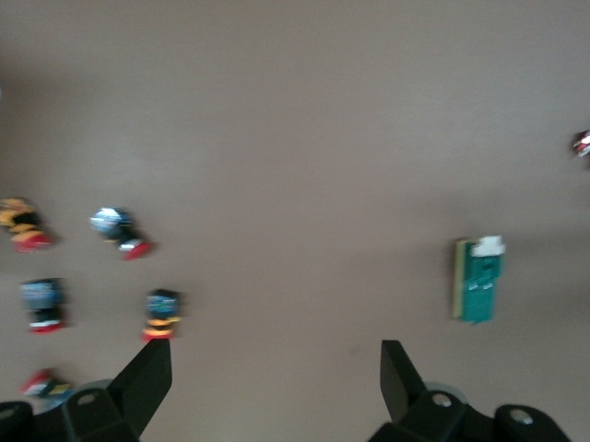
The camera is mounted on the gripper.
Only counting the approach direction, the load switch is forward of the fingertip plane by 348 millimeters.
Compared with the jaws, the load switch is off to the right.
